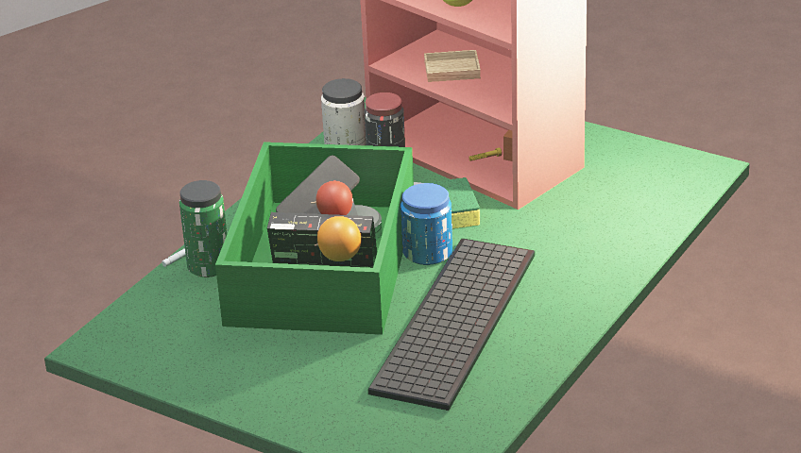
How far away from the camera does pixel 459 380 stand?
285.5 centimetres

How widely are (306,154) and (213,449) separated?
1.121m

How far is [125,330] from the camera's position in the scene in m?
3.023

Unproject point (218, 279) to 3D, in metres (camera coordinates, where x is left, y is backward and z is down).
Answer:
(0.286, -2.972, 0.084)

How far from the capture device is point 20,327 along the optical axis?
458.3 cm

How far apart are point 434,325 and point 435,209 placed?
21.4cm

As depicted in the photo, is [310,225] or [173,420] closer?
[310,225]

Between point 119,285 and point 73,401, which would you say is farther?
point 119,285

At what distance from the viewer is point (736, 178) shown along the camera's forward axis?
333.7cm

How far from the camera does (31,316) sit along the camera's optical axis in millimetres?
4618

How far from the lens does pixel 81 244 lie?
4.879m

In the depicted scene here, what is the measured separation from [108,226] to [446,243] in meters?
2.000

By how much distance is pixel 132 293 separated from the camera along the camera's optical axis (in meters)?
3.109

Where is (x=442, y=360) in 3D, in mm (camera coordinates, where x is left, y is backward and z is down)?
(-64, -2894, 206)

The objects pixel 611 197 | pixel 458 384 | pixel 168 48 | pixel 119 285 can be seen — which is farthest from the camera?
pixel 168 48

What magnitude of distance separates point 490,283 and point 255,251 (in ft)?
1.363

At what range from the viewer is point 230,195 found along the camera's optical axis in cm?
505.2

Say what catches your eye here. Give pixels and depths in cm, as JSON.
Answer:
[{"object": "sponge", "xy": [461, 202], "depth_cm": 323.5}]
